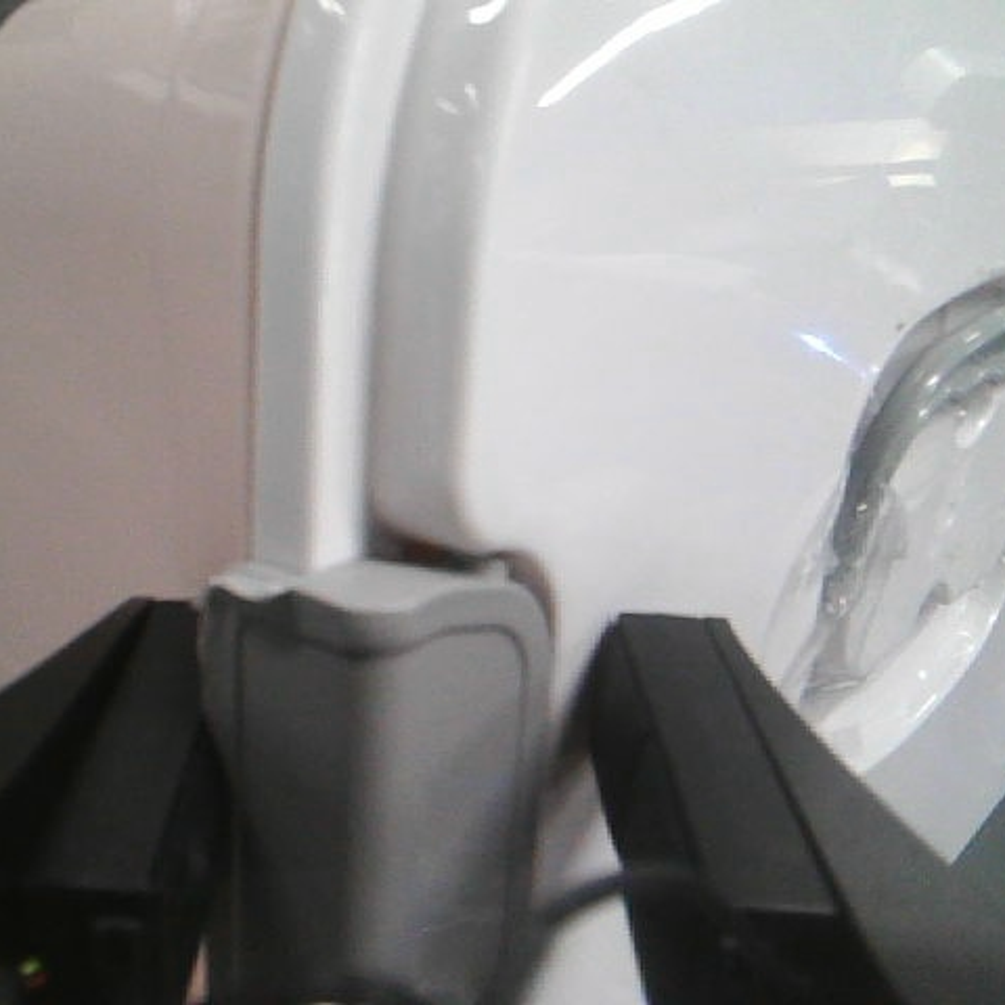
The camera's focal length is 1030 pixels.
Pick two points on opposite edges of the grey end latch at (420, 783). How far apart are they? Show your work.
True span ≈ 3.0 cm
Opposite edges: (229, 780), (536, 785)
Apparent span = √((536 − 229)² + (785 − 780)²) = 307 px
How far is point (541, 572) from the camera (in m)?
0.11
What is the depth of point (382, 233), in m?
0.09
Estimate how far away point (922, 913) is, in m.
0.07
